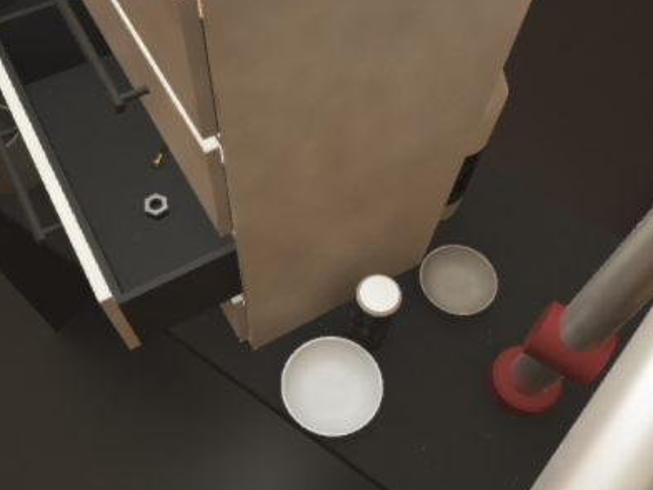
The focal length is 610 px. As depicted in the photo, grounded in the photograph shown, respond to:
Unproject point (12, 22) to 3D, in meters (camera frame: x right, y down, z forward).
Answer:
(-0.376, -0.266, 0.736)

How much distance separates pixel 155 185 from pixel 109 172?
0.203 feet

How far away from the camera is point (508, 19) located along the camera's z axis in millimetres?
503

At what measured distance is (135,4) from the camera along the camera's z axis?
44.0 cm

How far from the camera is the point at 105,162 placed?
2.487ft

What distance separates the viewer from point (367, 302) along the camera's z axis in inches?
27.67

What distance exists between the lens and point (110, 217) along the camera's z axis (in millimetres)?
720

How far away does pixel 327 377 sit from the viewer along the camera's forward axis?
0.790 meters

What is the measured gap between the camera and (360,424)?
74.0cm

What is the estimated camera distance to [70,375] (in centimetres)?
171.8

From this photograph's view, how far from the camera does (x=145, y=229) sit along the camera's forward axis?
715mm

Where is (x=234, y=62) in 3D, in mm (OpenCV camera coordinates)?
(-56, -110, 376)

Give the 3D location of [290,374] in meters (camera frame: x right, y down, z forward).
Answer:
(-0.046, 0.164, 0.773)
